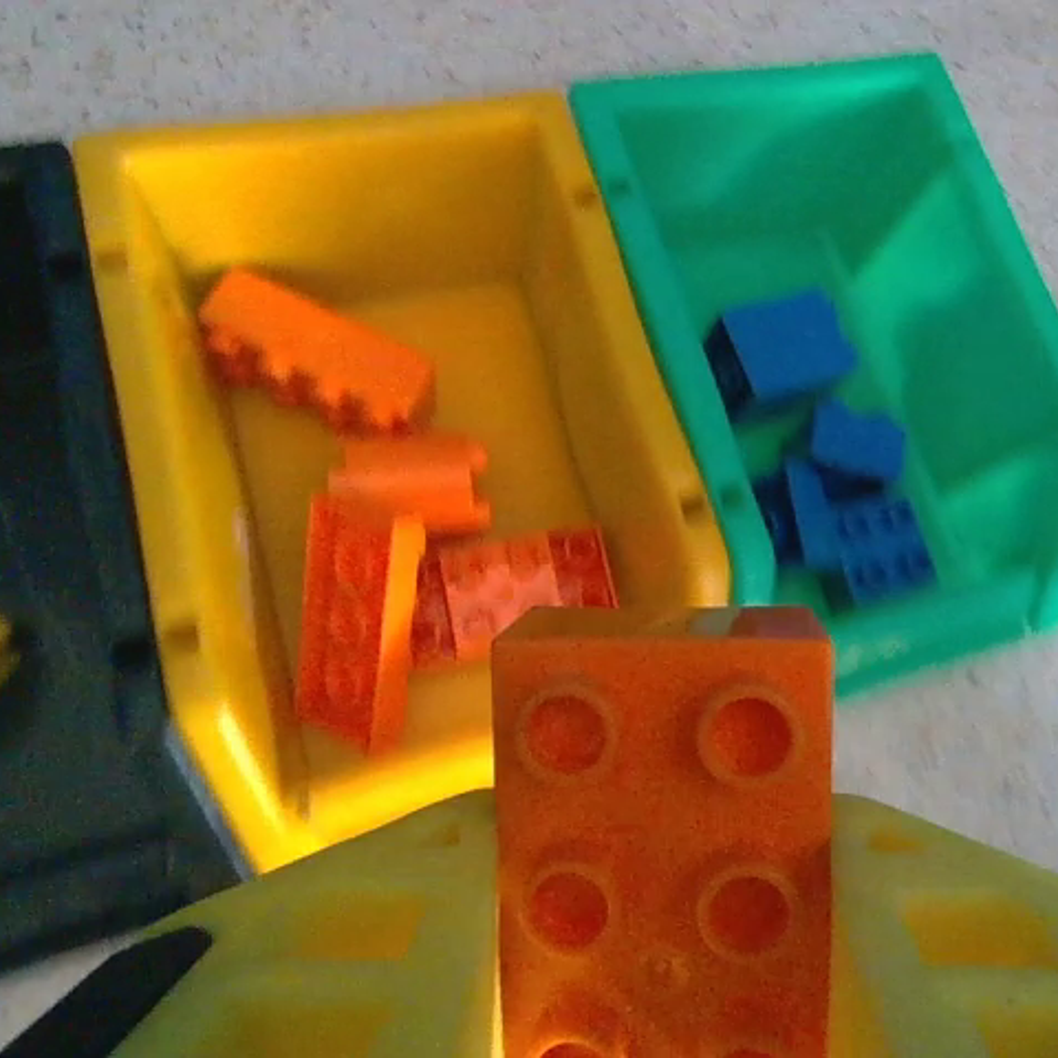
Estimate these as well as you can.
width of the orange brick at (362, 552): 30 mm
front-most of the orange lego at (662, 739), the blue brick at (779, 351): the orange lego
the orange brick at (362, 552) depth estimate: 220 mm
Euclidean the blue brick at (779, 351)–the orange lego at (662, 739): 212 mm
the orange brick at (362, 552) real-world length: 60 mm
